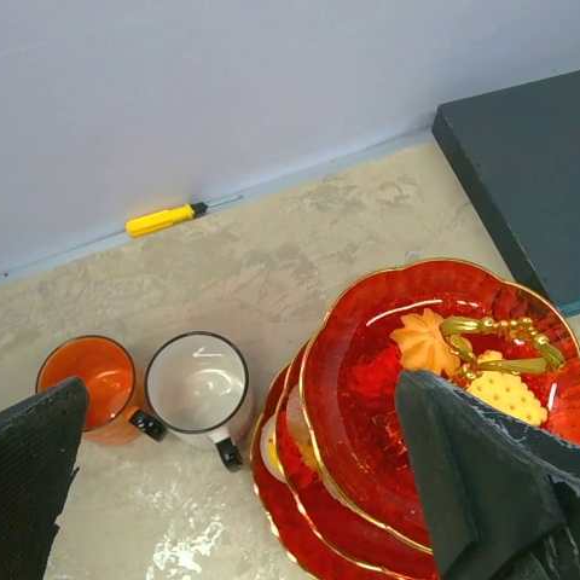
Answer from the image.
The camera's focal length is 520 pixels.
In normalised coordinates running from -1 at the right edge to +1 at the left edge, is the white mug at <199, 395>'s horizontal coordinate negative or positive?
positive
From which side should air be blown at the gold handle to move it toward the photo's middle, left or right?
right
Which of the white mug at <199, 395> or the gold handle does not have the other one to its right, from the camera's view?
the gold handle
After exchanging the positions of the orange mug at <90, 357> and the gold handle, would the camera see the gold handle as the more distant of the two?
yes
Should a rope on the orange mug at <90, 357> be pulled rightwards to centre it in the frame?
yes
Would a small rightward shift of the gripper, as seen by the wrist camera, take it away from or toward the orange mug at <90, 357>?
away from
